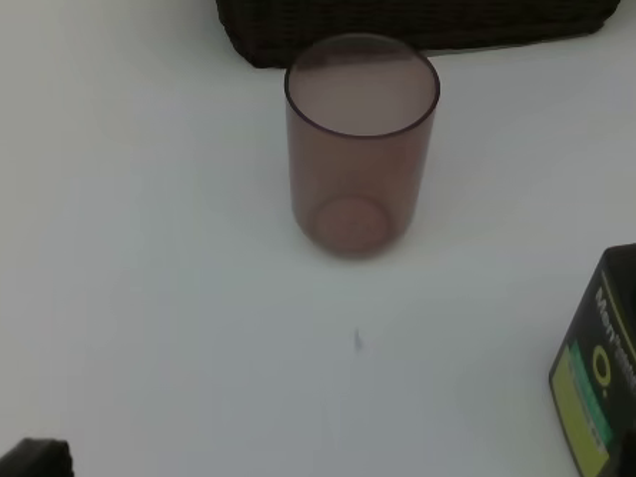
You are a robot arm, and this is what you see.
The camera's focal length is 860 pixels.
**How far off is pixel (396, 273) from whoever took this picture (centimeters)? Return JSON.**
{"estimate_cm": 42.6}

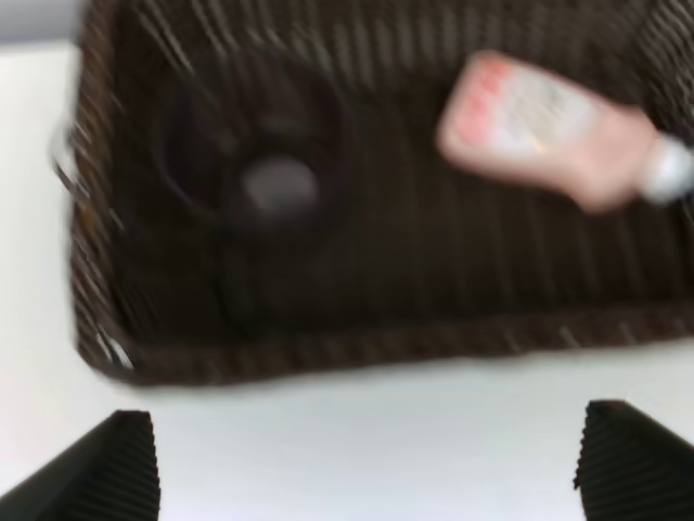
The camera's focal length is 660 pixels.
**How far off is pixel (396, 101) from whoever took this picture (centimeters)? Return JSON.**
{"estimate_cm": 32.8}

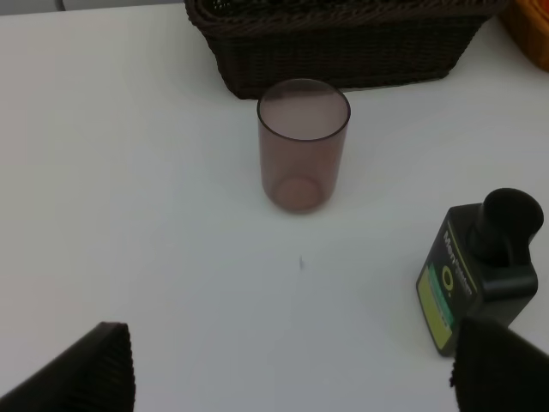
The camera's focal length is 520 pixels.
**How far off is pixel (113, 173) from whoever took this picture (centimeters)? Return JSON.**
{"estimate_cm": 45.6}

